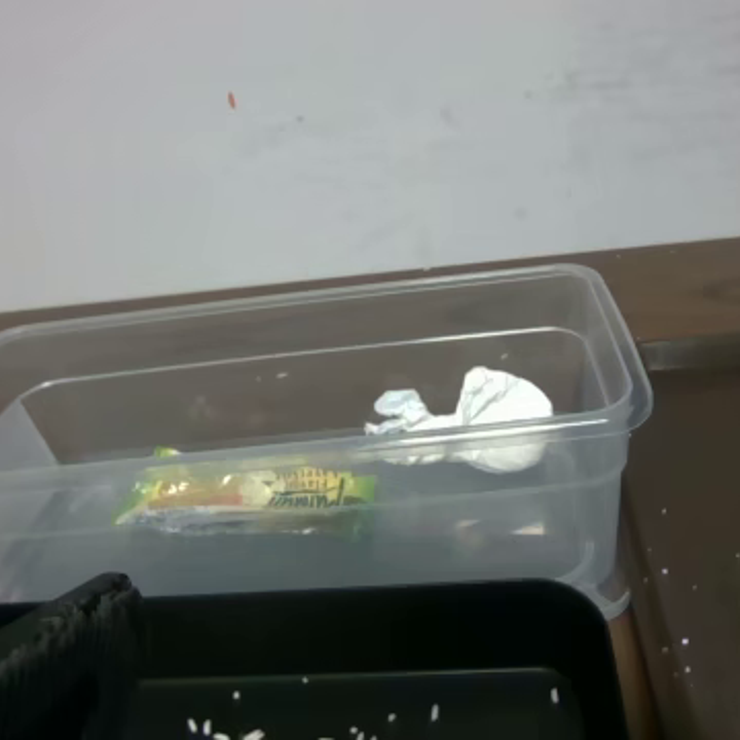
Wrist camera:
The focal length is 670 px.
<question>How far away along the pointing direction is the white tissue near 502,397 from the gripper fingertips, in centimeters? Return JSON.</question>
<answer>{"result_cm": 22.9}</answer>
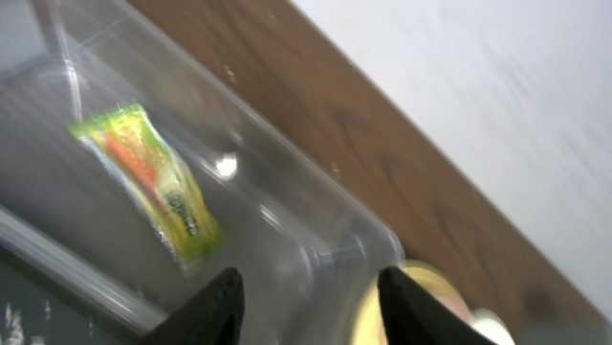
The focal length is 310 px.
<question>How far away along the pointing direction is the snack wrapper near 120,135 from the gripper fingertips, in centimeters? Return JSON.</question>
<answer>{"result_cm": 15.4}</answer>
